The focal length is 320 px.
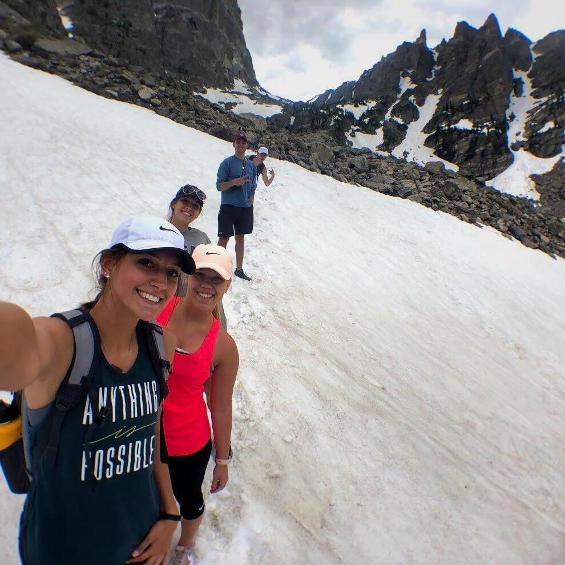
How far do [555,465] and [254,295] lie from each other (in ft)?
16.8

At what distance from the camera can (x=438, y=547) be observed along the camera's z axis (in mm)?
3125

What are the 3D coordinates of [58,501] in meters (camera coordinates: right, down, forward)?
(-0.84, 0.82, 1.19)

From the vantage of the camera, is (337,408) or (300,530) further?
(337,408)

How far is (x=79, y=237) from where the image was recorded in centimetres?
571

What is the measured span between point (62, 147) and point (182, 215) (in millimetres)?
7419

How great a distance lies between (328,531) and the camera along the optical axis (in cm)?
303

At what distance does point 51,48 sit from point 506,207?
29332 millimetres

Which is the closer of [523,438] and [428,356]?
[523,438]

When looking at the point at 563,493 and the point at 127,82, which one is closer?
the point at 563,493

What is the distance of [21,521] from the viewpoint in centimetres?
129

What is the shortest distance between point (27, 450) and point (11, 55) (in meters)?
22.4

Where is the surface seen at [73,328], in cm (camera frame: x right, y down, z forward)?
(-78, 17, 120)

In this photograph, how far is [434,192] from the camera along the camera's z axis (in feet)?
58.1

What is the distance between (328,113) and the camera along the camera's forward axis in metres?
74.4

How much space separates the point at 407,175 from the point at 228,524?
65.8 feet

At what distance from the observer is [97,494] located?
4.15 feet

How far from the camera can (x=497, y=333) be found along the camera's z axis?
767cm

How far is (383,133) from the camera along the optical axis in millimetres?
78938

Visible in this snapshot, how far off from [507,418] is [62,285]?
23.0 ft

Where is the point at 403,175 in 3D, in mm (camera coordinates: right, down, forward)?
(7254, -6400, 19109)

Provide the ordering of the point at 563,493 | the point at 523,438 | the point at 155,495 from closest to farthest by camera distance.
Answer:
the point at 155,495 → the point at 563,493 → the point at 523,438

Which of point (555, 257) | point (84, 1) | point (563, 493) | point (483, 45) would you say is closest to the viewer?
point (563, 493)
